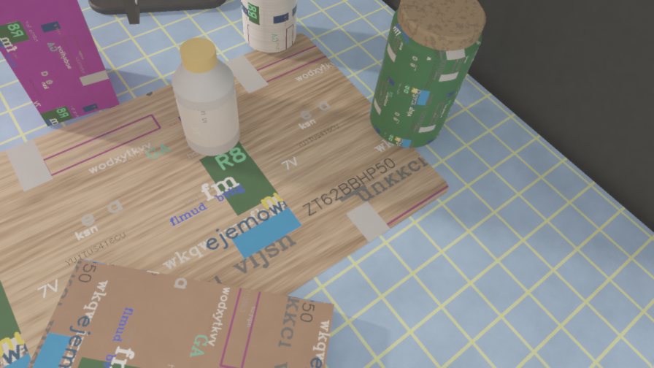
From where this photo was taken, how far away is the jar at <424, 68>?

41.6 cm

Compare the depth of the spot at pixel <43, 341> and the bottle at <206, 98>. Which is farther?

the bottle at <206, 98>

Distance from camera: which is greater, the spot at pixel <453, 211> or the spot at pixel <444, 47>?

the spot at pixel <453, 211>

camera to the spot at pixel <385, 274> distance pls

43.5 cm

